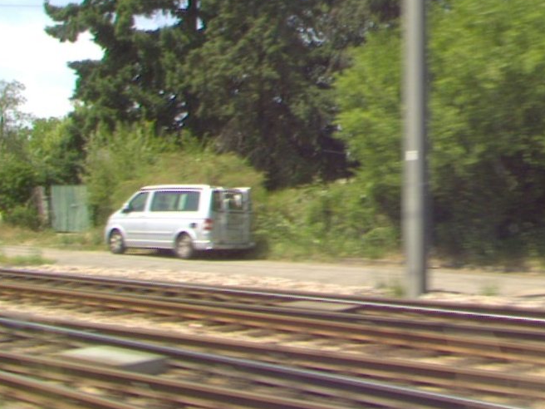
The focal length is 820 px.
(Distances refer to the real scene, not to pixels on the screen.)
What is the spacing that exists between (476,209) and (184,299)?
994 centimetres

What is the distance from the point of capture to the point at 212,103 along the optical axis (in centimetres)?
3738

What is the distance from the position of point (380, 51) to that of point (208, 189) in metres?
5.90

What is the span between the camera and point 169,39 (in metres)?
36.6

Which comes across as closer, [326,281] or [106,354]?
[106,354]

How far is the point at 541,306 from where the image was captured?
10.9 metres

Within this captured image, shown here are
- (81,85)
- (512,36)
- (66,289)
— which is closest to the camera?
(66,289)

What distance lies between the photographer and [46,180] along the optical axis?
36875 mm

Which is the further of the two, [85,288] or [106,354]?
[85,288]

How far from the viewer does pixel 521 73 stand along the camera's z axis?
17.1 metres

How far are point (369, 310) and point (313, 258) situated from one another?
35.8 ft

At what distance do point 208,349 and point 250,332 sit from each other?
128 cm

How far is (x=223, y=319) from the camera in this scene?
1086 cm

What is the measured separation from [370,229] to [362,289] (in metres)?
8.42

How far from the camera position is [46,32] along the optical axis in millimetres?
40902

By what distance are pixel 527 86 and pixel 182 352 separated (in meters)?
11.7

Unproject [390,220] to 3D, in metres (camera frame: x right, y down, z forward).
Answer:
(3.13, 0.41, 21.47)

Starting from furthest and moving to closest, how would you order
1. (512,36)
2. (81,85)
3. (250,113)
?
(81,85)
(250,113)
(512,36)

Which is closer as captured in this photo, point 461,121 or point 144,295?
point 144,295

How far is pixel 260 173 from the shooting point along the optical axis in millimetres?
31092

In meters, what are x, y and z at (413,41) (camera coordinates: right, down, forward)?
(2.18, -2.43, 12.47)

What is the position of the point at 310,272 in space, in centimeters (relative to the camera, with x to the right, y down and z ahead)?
(83, 138, 1755)

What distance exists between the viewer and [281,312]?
10.8 metres
